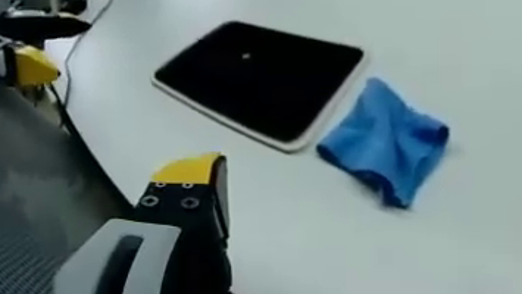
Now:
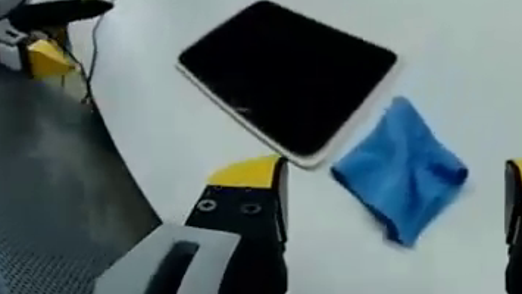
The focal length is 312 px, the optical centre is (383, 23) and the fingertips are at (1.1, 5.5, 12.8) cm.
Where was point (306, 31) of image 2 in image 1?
[276, 41]
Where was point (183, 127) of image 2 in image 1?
[163, 133]
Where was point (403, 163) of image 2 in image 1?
[386, 133]
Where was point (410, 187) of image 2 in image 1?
[397, 154]
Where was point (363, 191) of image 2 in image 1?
[351, 164]
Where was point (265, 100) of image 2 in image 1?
[242, 101]
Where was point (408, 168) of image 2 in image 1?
[391, 137]
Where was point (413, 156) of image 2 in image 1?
[395, 126]
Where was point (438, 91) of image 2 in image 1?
[407, 79]
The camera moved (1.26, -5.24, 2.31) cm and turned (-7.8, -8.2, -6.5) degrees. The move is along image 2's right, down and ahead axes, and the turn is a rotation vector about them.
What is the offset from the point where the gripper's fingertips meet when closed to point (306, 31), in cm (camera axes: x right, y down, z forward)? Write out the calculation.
In image 1: (276, 41)
Lens distortion: small
Without the rotation = (276, 41) rotated by (7.8, 8.2, 6.5) degrees = (325, -11)
Disparity in y = -11 - 31 = -42 px
Pixels from centre = -11 - 23 = -34 px
Depth = (focal length · move down - pixels from centre · move ahead) / disparity = (312 · (-5.24) - (-34) · 2.31) / (-42) = (-1634.88 - (-78.54)) / (-42) = -1556.34 / (-42) = 37.1 cm
Right of the camera ≈ -9.4 cm
Down from the camera ≈ 1.0 cm
Offset = (right, down, depth) - fingertips = (-9.4, 1.0, 37.1) - (1.1, 5.5, 12.8) = (-10.5, -4.5, 24.3) cm
Is that point where the fingertips would close? no
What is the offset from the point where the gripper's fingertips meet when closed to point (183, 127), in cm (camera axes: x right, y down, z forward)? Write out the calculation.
In image 1: (163, 133)
Lens distortion: significant, but it mostly cancels in the depth
Without the rotation = (163, 133) rotated by (7.8, 8.2, 6.5) degrees = (222, 60)
Disparity in y = 60 - 127 = -67 px
Pixels from centre = 60 - 23 = 37 px
Depth = (focal length · move down - pixels from centre · move ahead) / disparity = (312 · (-5.24) - 37 · 2.31) / (-67) = (-1634.88 - 85.47) / (-67) = -1720.35 / (-67) = 25.7 cm
Right of the camera ≈ -20.4 cm
Down from the camera ≈ 10.6 cm
Offset = (right, down, depth) - fingertips = (-20.4, 10.6, 25.7) - (1.1, 5.5, 12.8) = (-21.5, 5.1, 12.9) cm
Is that point where the fingertips would close? no
